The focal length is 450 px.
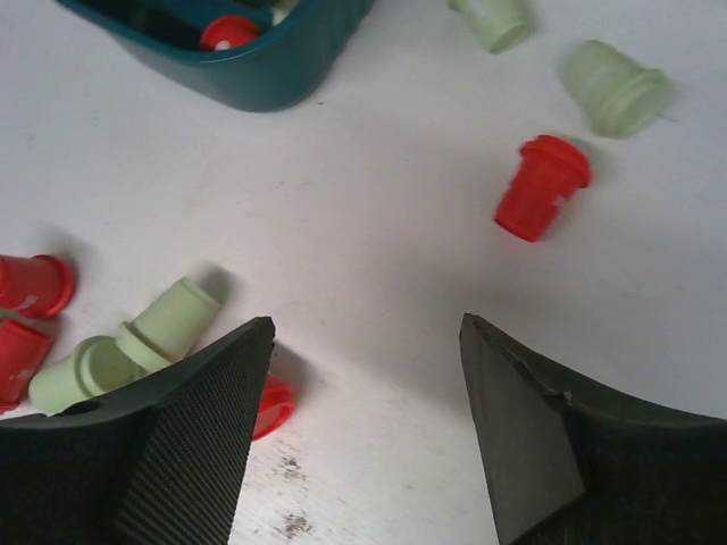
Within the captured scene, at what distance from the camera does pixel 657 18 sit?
0.239m

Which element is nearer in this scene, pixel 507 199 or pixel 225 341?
pixel 225 341

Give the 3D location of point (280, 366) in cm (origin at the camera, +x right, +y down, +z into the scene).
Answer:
(-4.4, 4.6, 22.5)

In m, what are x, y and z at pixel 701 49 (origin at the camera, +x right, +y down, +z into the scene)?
(0.176, -0.119, 0.232)

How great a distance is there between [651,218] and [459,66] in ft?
0.425

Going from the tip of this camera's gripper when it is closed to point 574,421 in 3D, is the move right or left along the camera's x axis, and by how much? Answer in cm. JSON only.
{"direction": "right", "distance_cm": 3.7}

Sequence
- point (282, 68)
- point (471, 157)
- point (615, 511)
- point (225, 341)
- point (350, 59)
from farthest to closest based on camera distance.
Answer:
1. point (350, 59)
2. point (471, 157)
3. point (282, 68)
4. point (225, 341)
5. point (615, 511)

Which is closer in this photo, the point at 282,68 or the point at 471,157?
the point at 282,68

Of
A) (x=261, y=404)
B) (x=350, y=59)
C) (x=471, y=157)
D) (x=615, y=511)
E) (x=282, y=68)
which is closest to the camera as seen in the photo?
(x=615, y=511)

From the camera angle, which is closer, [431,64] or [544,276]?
[544,276]

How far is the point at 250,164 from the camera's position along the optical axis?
0.831 ft

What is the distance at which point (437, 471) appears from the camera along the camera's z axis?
204mm

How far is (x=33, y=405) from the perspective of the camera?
0.236 m

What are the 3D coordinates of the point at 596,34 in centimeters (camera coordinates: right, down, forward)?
(12.6, -13.2, 24.2)

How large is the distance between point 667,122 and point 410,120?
0.432 ft

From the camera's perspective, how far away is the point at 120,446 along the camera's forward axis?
0.202 ft

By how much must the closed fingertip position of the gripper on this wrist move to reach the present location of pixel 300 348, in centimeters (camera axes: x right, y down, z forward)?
(-2.8, 1.9, 7.7)

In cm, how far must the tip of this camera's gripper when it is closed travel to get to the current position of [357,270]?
8.4

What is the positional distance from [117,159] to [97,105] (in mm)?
44

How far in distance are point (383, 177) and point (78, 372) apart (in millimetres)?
177

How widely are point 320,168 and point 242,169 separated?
4.6cm

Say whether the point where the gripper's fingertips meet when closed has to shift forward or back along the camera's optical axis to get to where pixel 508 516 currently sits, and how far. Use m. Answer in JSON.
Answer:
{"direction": "back", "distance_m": 0.049}

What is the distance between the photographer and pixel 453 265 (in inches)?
8.85

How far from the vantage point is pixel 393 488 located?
205 millimetres

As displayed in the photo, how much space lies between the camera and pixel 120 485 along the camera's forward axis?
0.062 metres

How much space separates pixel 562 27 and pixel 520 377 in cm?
23.5

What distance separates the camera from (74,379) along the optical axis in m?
0.205
